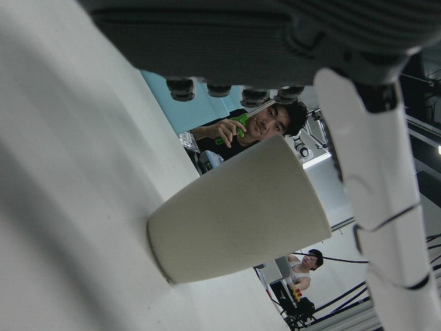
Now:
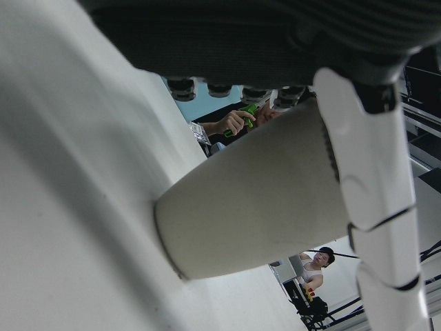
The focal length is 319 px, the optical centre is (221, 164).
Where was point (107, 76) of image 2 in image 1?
[106, 106]
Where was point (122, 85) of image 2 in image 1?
[119, 112]
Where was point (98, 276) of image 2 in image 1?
[105, 283]
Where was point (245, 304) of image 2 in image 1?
[226, 304]
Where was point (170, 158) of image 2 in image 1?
[161, 174]
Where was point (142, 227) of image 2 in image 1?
[137, 241]
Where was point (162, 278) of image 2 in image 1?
[153, 283]
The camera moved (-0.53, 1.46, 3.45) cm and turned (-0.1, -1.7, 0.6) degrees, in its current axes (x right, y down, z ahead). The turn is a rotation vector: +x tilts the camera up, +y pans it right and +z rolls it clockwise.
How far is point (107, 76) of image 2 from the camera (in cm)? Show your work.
Match in image 1: (106, 106)
Lens distortion: small
Corrected for the turn = (106, 106) rotated by (0.1, 1.7, -0.6) degrees = (116, 107)
Parallax in y = 107 - 76 = 31 px
Pixels from centre = 107 - 164 = -57 px
Depth = (focal length * move down - pixels from centre * move ahead) / parallax = (319 * 1.46 - (-57) * 3.45) / 31 = (465.74 - (-196.65)) / 31 = 662.39 / 31 = 21.4 cm
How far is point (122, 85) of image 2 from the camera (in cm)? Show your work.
Match in image 1: (119, 112)
Lens distortion: small
Corrected for the turn = (119, 112) rotated by (0.1, 1.7, -0.6) degrees = (129, 113)
Parallax in y = 113 - 85 = 28 px
Pixels from centre = 113 - 164 = -51 px
Depth = (focal length * move down - pixels from centre * move ahead) / parallax = (319 * 1.46 - (-51) * 3.45) / 28 = (465.74 - (-175.95)) / 28 = 641.69 / 28 = 22.9 cm
